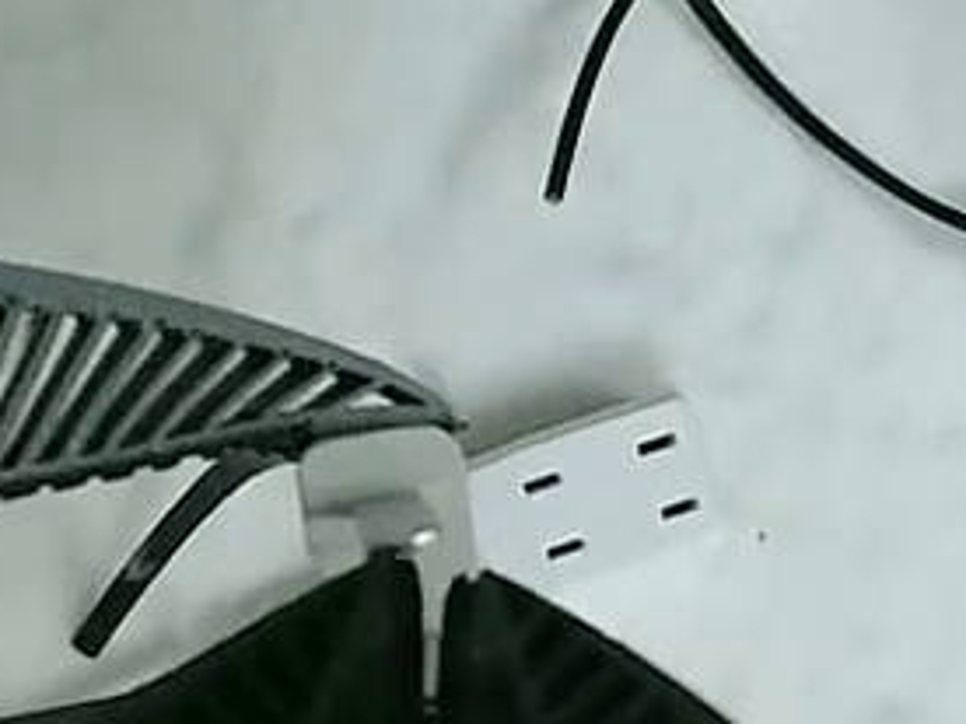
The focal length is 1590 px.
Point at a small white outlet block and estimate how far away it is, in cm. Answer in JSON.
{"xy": [596, 498], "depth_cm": 29.1}
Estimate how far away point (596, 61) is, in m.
0.305
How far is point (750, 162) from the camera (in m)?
0.309
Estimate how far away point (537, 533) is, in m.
0.288
